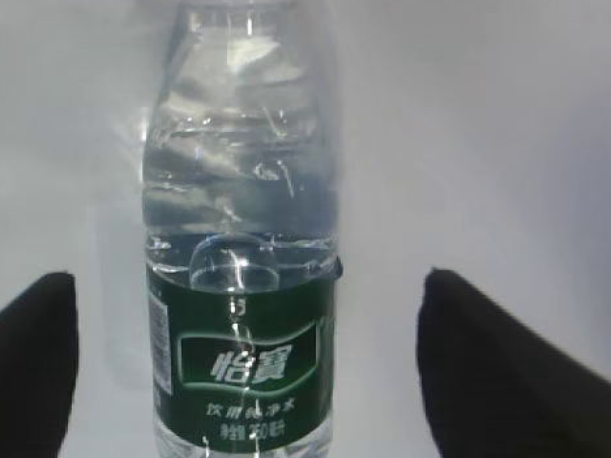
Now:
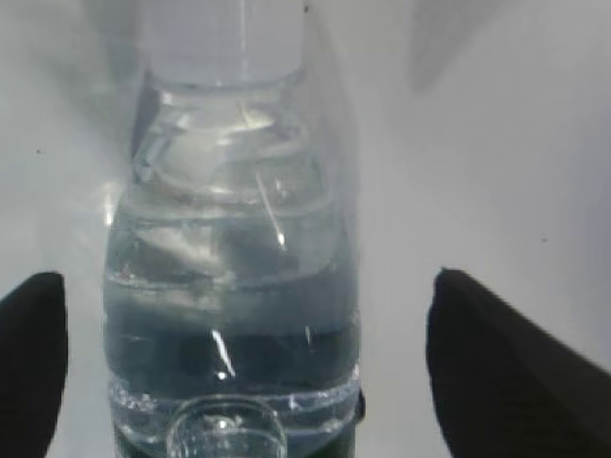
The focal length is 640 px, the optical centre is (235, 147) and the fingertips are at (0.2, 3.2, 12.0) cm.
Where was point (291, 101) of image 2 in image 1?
[286, 27]
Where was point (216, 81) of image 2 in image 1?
[229, 3]
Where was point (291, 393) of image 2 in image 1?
[284, 238]
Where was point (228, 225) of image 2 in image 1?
[237, 115]
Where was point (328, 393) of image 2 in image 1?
[311, 242]
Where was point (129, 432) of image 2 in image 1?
[160, 268]
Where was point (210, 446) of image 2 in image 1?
[221, 274]
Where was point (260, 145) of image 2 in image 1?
[262, 57]
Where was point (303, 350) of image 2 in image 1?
[292, 205]
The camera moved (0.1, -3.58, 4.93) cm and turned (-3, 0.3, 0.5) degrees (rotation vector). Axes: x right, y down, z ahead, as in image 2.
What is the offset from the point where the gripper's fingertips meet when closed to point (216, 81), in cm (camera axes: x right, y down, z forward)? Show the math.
In image 1: (229, 3)
Lens distortion: small
Corrected for the turn = (229, 3) rotated by (3, -0.3, -0.5) degrees = (224, -33)
Disparity in y = -33 - 81 = -114 px
Pixels from centre = -33 - 147 = -180 px
Depth = (focal length * move down - pixels from centre * move ahead) / disparity = (640 * (-3.58) - (-180) * 4.93) / (-114) = (-2291.2 - (-887.4)) / (-114) = -1403.8 / (-114) = 12.3 cm
Right of the camera = (x - centre x) * depth / focal length = (216 - 235) * 12.3 / 640 = -0.4 cm
Down from the camera = (y - centre y) * depth / focal length = (81 - 147) * 12.3 / 640 = -1.3 cm
From the fingertips = (right, down, depth) - fingertips = (-0.4, -1.3, 12.3) - (0.2, 3.2, 12.0) = (-0.6, -4.5, 0.3) cm
Is that point where the fingertips would close? no
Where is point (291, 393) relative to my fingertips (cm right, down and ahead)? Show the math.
In image 1: (284, 238)
Lens distortion: small
Corrected for the turn = (284, 238) rotated by (3, -0.3, -0.5) degrees = (281, 204)
Disparity in y = 204 - 393 = -189 px
Pixels from centre = 204 - 147 = 57 px
Depth = (focal length * move down - pixels from centre * move ahead) / disparity = (640 * (-3.58) - 57 * 4.93) / (-189) = (-2291.2 - 281.01) / (-189) = -2572.21 / (-189) = 13.6 cm
Right of the camera = (x - centre x) * depth / focal length = (291 - 235) * 13.6 / 640 = 1.2 cm
Down from the camera = (y - centre y) * depth / focal length = (393 - 147) * 13.6 / 640 = 5.2 cm
From the fingertips = (right, down, depth) - fingertips = (1.2, 5.2, 13.6) - (0.2, 3.2, 12.0) = (1.0, 2.0, 1.6) cm
Is that point where the fingertips would close? no
